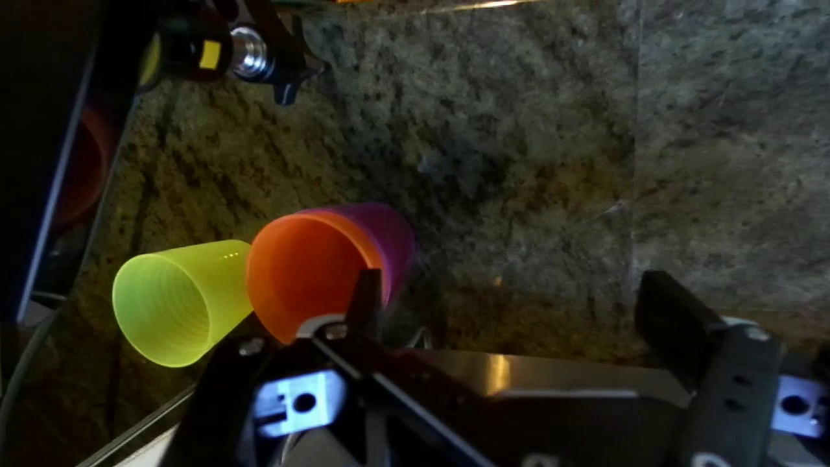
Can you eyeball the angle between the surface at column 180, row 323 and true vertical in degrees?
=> 8
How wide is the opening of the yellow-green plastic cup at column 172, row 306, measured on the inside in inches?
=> 2.7
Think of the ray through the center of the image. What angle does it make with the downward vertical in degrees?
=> 21
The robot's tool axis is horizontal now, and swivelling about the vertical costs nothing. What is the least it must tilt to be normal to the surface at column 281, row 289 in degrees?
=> 11
